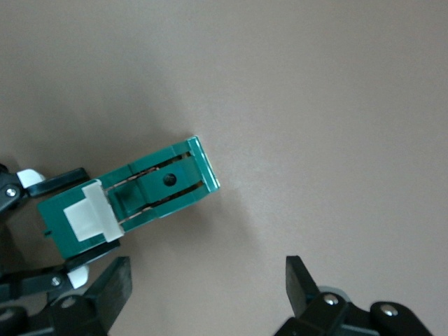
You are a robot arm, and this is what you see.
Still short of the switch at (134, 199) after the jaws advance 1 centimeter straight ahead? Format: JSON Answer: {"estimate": true}
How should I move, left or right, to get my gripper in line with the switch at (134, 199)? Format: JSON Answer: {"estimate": "left"}
